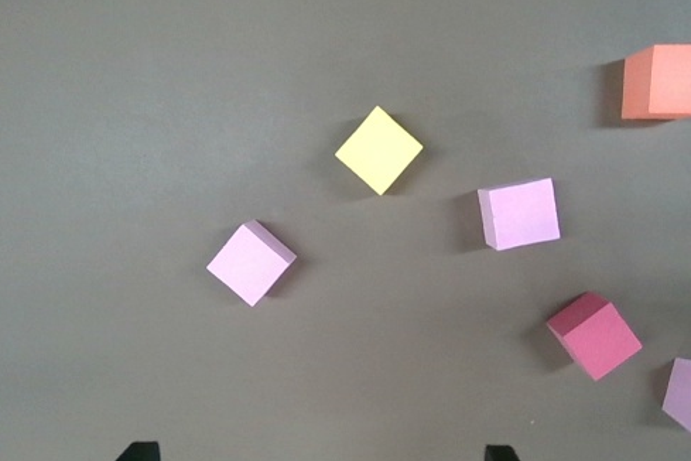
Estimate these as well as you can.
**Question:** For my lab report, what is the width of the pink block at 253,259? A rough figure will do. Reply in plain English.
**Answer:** I'd say 62 mm.

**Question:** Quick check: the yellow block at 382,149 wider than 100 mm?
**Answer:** nope

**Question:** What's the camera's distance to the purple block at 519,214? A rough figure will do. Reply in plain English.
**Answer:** Close to 536 mm.

